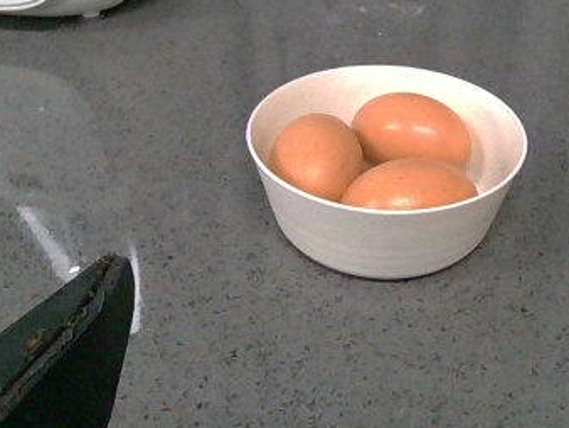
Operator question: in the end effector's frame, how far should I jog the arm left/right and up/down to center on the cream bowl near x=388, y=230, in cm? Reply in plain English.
You'd move 0.9 centimetres to the right and 8.4 centimetres down.
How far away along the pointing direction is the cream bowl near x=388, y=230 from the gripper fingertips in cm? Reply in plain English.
I'd say 11.6 centimetres.
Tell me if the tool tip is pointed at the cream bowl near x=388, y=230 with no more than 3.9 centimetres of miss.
Nope
